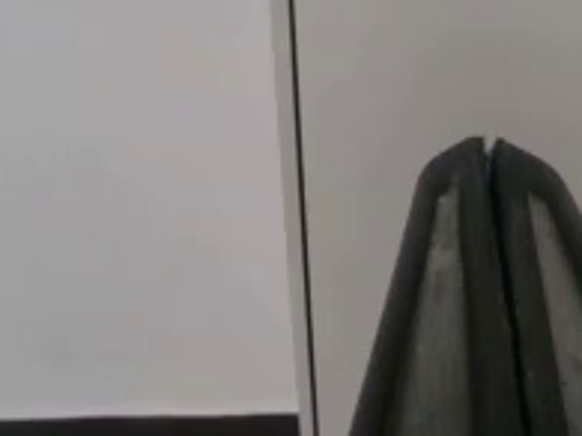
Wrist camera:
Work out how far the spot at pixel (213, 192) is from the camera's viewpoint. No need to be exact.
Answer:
I'd say 885 millimetres.
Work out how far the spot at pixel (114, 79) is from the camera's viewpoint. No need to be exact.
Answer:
I'd say 814 millimetres.
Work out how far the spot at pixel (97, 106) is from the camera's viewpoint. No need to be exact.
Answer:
I'd say 831 millimetres.
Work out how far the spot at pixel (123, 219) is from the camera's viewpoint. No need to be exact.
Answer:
I'd say 909 millimetres.
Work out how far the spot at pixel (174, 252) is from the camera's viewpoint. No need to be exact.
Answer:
I'd say 934 millimetres.
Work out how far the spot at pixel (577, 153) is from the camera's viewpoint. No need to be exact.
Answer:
I'd say 519 millimetres.
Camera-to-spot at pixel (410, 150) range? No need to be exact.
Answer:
Close to 514 millimetres.
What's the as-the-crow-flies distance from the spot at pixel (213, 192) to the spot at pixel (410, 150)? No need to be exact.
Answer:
About 393 millimetres.
